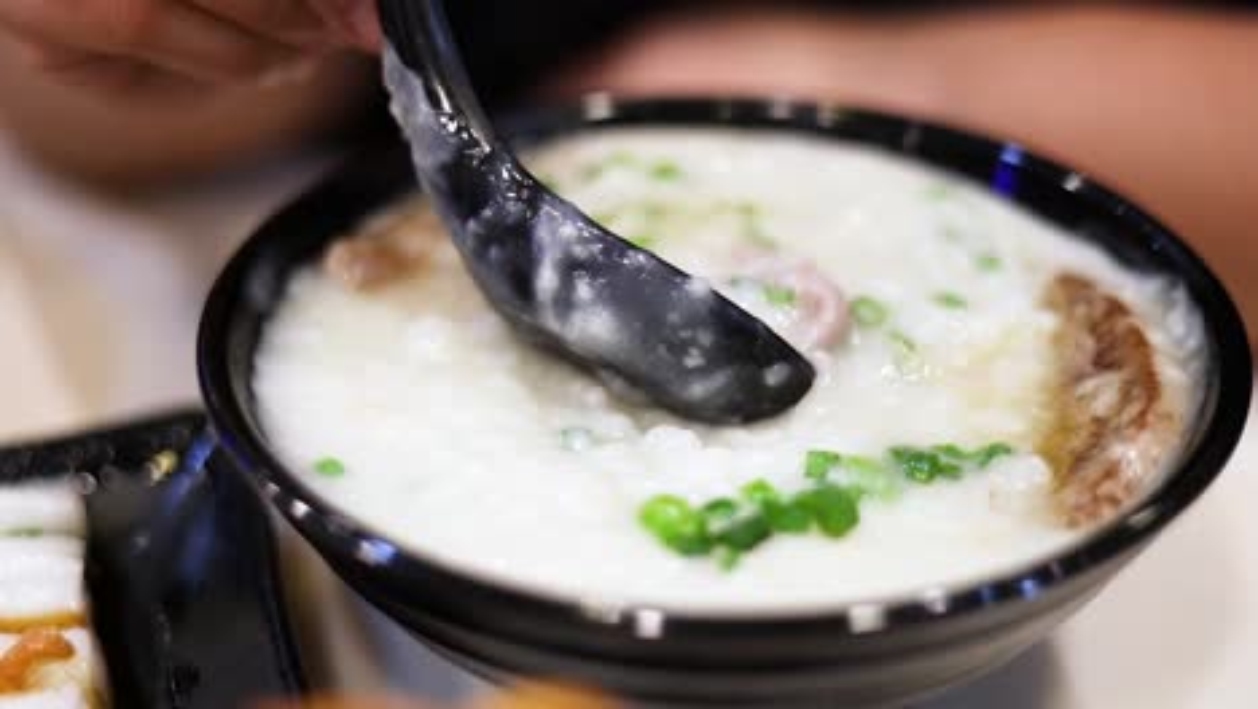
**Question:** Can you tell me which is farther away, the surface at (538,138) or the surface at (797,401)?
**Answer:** The surface at (538,138), I'd say.

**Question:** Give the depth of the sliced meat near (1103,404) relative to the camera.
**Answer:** Roughly 336 mm.

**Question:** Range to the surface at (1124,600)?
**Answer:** That's 359 mm.

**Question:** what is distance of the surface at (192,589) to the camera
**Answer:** Close to 357 mm.

